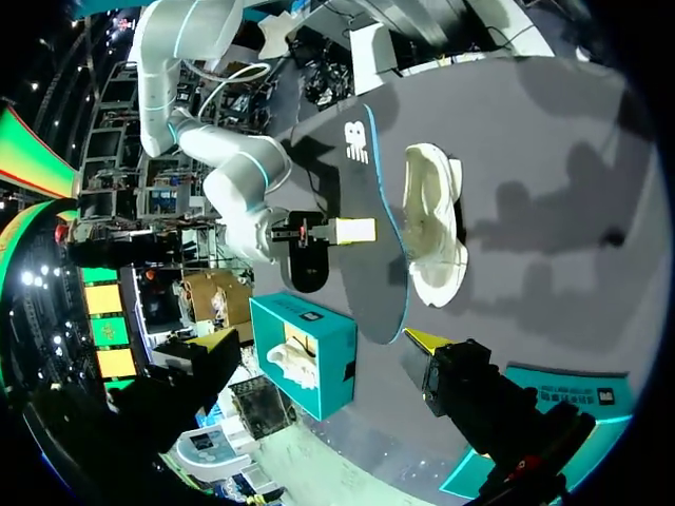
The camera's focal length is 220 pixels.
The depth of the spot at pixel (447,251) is thirty-two centimetres.
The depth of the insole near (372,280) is twenty-two centimetres.
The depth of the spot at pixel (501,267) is thirty-one centimetres.
